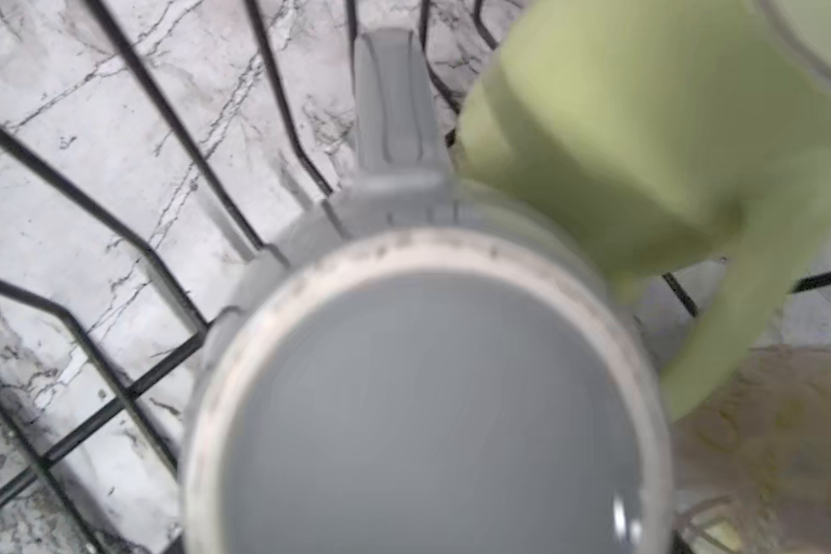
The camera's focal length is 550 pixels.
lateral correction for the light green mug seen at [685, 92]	Right
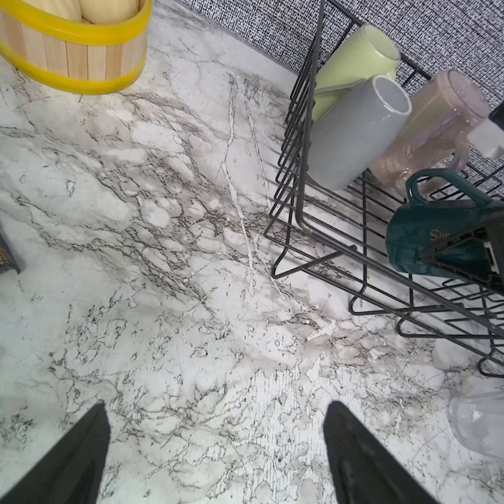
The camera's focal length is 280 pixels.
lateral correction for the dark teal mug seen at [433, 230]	Right
